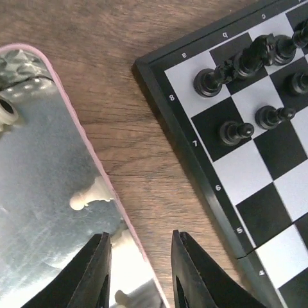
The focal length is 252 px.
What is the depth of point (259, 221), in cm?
16.4
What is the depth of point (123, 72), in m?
0.166
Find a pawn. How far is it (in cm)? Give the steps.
Position in the image: (90, 194)
Edge pixels: (69, 205), (107, 187)
Span in pixels = sqrt((107 - 69)**2 + (205 - 187)**2) = 42 px
Real span ~ 2.5 cm
Depth = focal length * real span / span in pixels = 252 * 2.5 / 42 = 15.0 cm
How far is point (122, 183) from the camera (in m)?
0.165
